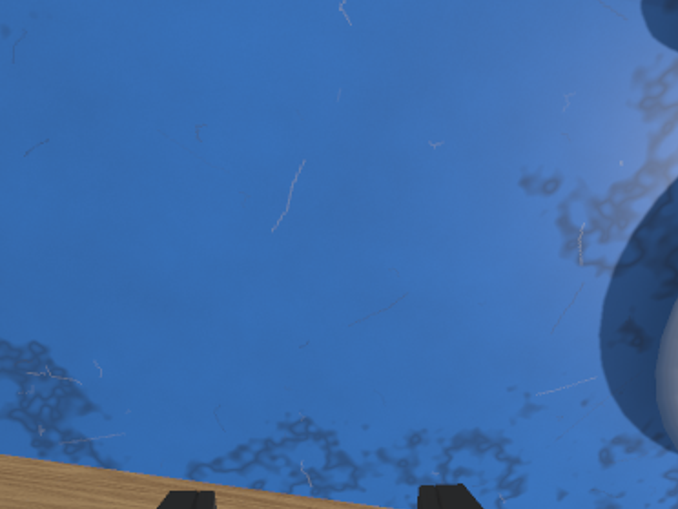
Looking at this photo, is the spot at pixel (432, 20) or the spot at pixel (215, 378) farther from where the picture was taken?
the spot at pixel (215, 378)
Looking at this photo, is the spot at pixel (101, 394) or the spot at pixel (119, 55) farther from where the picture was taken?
the spot at pixel (101, 394)
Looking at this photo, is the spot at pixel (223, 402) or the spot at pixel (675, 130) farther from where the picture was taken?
the spot at pixel (223, 402)
